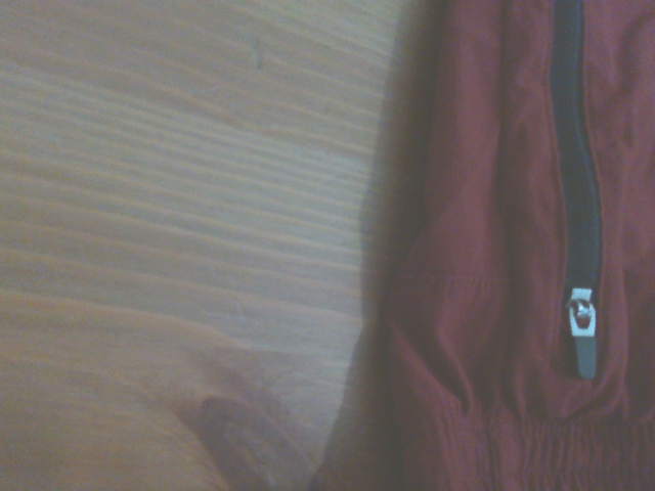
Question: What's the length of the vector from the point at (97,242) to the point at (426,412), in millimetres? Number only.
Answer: 78

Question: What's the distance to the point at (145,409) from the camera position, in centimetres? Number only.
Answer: 11.8

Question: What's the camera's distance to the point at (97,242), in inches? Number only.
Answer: 4.6

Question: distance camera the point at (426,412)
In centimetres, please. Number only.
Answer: 13.8

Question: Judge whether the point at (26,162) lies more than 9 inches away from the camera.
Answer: No

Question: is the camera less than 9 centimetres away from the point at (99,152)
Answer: No

